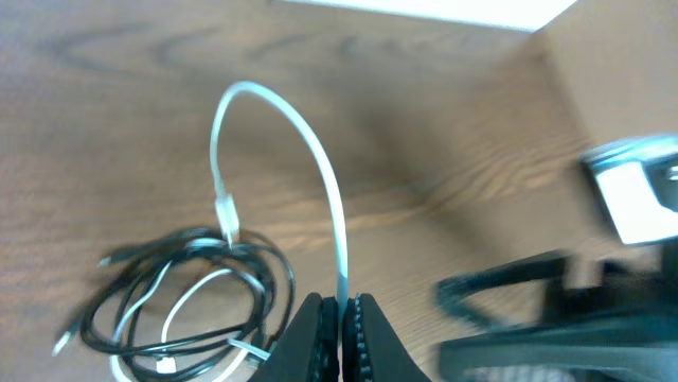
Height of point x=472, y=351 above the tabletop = 25 cm.
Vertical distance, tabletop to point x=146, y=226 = 0 cm.
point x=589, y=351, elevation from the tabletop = 28 cm.
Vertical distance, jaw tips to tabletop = 27 cm.
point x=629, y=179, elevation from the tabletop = 30 cm.
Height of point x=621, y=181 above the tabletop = 29 cm.
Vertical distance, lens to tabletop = 36 cm.
